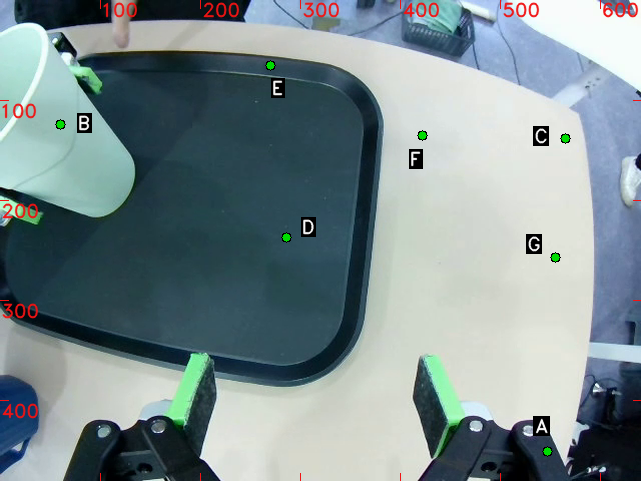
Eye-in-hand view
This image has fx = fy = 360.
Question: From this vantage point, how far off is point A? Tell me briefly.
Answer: About 7.7 centimetres from the camera.

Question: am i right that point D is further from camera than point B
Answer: yes

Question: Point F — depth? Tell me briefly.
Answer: About 30.4 centimetres from the camera.

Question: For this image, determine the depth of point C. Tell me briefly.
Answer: Looks like 32.4 centimetres.

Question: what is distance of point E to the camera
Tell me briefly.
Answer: 28.9 centimetres.

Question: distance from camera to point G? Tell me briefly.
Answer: That's 30.2 centimetres.

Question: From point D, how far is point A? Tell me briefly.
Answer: About 22.9 centimetres apart.

